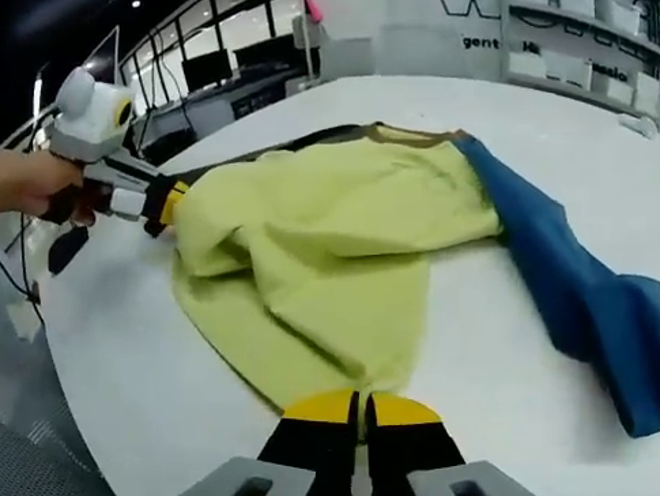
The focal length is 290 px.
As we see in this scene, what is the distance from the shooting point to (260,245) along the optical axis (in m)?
0.182

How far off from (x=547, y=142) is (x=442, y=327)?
1.227 ft

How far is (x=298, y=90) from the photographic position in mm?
2131

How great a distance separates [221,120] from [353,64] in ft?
3.846

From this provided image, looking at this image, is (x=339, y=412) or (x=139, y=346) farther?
(x=139, y=346)

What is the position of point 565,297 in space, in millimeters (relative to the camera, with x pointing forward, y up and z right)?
(118, -27, 129)

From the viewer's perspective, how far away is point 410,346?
13.8cm

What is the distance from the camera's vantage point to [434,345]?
0.136 m

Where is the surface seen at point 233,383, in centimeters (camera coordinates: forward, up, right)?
(13.9, -7.3, -5.4)

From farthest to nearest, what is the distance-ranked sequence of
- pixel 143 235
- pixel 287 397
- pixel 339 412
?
pixel 143 235 > pixel 287 397 > pixel 339 412

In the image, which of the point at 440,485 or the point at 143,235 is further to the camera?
the point at 143,235

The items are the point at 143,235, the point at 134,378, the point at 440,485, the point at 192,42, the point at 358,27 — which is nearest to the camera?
the point at 440,485

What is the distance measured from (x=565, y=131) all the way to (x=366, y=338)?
1.700 feet

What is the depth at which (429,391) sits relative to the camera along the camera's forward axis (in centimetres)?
11.7

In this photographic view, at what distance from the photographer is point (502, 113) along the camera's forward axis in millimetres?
435

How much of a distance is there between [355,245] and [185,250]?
12.0 cm

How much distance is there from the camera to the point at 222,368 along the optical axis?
0.147m

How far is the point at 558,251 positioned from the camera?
0.134 meters

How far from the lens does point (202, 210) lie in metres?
0.186

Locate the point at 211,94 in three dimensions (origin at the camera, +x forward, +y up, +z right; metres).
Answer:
(2.009, 1.272, -1.006)

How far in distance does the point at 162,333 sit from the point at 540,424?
0.235 metres

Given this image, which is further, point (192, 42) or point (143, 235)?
point (192, 42)

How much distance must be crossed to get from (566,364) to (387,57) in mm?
1532
